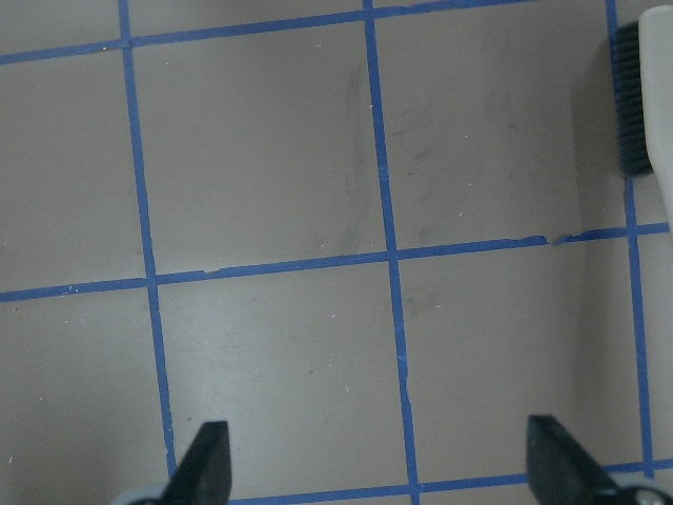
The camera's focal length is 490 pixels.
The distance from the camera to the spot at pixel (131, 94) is 19.1 in.
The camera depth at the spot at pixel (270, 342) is 19.4 in.
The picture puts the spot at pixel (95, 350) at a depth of 19.5 in.
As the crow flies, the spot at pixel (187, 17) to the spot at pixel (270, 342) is 13.1 in.
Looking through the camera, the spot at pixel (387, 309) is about 19.2 in away.
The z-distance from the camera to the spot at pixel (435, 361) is 19.3 in.
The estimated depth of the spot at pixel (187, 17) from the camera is 18.9 in.
